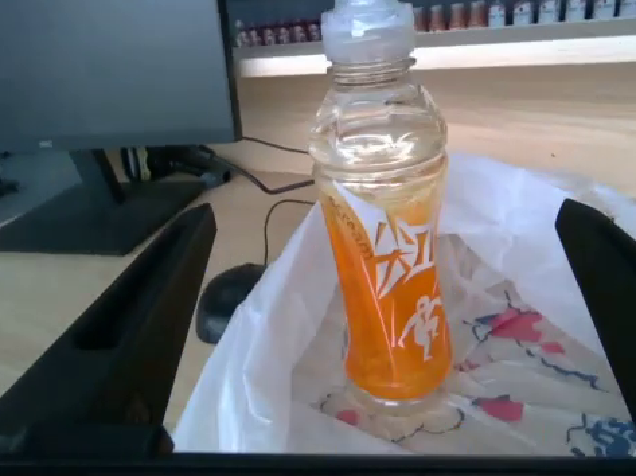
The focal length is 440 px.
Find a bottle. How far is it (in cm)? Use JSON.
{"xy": [378, 132], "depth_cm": 18.0}
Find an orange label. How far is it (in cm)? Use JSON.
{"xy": [383, 238], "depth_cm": 19.9}
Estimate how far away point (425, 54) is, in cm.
40.3
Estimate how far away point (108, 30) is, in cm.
47.0
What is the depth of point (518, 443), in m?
0.260
